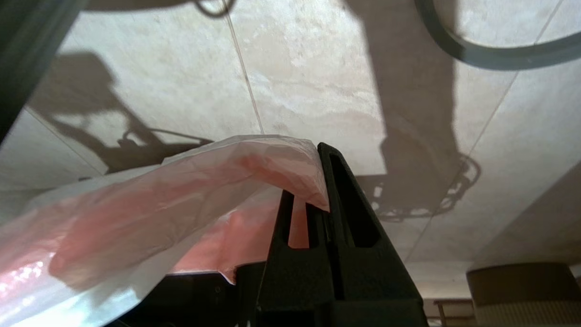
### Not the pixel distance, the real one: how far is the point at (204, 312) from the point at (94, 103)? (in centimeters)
About 29.9 centimeters

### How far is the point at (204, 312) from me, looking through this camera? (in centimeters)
About 33.3 centimeters

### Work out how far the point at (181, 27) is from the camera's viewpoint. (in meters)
About 0.311 meters

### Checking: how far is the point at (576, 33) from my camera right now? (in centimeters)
About 28.6 centimeters

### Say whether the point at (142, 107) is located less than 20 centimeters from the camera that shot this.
No

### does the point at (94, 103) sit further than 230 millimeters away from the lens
Yes

